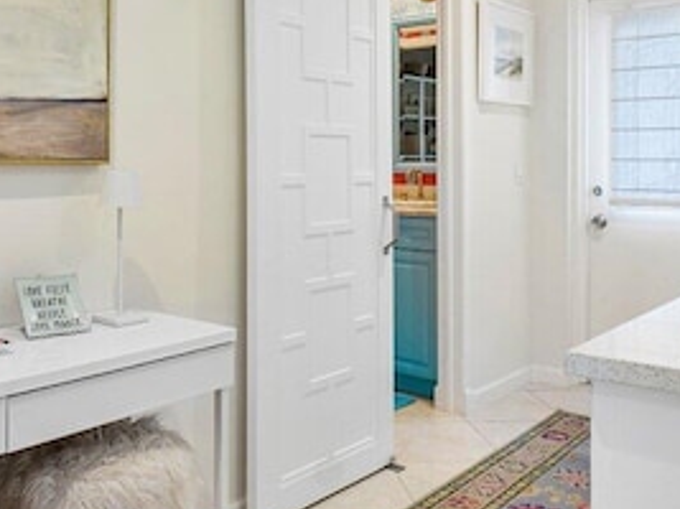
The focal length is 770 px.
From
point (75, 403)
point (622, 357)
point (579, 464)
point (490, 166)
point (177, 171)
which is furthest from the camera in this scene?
point (490, 166)

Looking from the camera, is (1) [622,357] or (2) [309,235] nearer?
(1) [622,357]

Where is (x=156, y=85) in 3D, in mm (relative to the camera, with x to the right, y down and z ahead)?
(-546, -504, 2212)

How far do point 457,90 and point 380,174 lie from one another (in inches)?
35.4

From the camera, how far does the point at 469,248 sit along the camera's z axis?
3.84 meters

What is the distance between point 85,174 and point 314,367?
114 cm

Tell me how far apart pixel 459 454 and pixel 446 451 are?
56 millimetres

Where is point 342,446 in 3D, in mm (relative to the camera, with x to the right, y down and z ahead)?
(-4, 707, 2977)

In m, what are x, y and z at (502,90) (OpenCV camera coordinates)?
(0.82, -0.85, 3.98)

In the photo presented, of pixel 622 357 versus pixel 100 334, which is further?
pixel 100 334

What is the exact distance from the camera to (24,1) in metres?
1.82

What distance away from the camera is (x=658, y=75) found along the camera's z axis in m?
4.10

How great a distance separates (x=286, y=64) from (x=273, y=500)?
1456 millimetres

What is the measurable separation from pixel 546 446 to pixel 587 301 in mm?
1136

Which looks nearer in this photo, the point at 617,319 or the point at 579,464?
the point at 579,464

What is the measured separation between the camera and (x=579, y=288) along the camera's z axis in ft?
14.3

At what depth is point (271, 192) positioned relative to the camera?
2.52 meters

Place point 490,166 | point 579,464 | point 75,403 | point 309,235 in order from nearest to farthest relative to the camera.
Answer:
point 75,403
point 309,235
point 579,464
point 490,166

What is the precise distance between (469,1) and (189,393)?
261cm

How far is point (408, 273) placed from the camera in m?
4.07

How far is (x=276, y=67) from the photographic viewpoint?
8.19 ft

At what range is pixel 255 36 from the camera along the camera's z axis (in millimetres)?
2412

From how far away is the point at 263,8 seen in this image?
2.43 m
